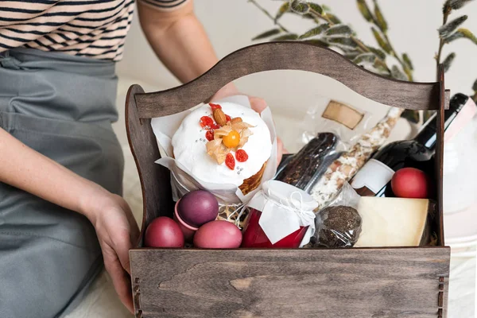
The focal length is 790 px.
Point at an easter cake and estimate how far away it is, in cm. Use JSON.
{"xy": [224, 145], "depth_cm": 90.8}
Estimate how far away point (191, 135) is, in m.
0.938
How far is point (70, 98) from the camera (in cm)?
113.2
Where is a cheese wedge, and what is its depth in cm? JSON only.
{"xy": [392, 221], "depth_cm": 92.4}
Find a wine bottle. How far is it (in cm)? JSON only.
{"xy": [404, 155], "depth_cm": 107.1}
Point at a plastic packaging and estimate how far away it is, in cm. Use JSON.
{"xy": [335, 122], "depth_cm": 112.7}
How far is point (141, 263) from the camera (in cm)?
85.6
